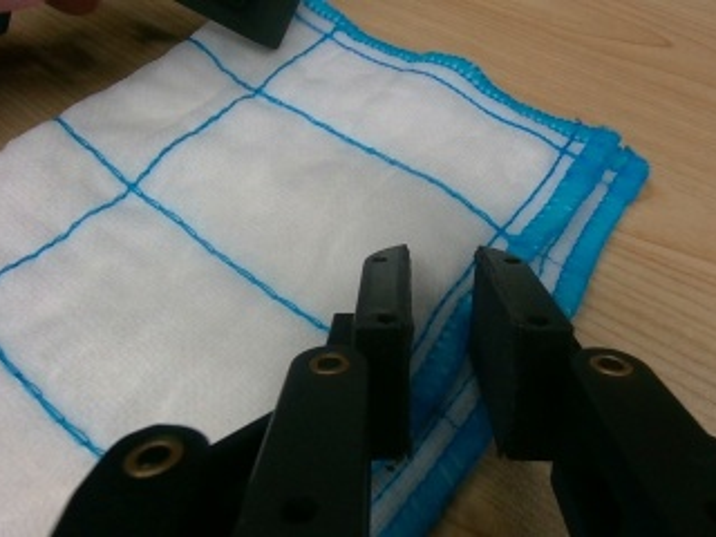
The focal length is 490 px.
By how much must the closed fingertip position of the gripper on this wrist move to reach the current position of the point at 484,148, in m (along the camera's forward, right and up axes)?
(0.008, 0.015, 0.036)

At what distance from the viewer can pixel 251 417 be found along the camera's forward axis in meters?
0.088

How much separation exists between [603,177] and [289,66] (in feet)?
0.323

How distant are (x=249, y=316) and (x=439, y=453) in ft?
0.147

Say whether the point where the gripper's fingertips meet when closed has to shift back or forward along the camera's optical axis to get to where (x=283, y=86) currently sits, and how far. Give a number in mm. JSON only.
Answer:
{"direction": "forward", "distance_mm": 33}

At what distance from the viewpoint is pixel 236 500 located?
6.2 cm

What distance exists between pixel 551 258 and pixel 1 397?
0.111 meters

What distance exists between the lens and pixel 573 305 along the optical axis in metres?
0.101

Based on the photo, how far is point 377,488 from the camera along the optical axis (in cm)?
8.1

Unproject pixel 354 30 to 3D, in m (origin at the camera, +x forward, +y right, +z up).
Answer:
(0.166, -0.001, 0.081)

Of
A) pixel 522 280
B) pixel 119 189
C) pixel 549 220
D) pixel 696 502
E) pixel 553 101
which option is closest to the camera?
pixel 696 502

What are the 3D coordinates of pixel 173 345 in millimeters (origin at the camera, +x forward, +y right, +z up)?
(97, -36, -15)

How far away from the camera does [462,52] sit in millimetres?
161

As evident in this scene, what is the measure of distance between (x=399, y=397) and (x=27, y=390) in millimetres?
72

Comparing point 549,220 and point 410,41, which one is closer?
point 549,220

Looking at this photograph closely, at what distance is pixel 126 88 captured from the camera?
16.1cm

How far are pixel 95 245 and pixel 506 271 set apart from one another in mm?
89

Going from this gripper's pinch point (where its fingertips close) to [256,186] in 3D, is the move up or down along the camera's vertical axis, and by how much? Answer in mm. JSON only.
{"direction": "up", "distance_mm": 26}

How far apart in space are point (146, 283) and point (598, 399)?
8.8 centimetres

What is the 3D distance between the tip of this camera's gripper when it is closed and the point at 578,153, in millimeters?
50

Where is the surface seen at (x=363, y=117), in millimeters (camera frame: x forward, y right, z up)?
(131, 2, 41)

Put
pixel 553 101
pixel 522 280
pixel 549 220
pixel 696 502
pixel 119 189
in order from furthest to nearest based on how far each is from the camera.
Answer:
pixel 553 101, pixel 119 189, pixel 549 220, pixel 522 280, pixel 696 502

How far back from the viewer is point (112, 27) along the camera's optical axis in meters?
0.185

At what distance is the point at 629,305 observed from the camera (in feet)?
0.367

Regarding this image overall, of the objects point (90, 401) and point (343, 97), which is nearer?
point (90, 401)

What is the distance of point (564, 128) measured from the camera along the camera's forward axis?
12.3 cm

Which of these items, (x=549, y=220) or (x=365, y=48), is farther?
(x=365, y=48)
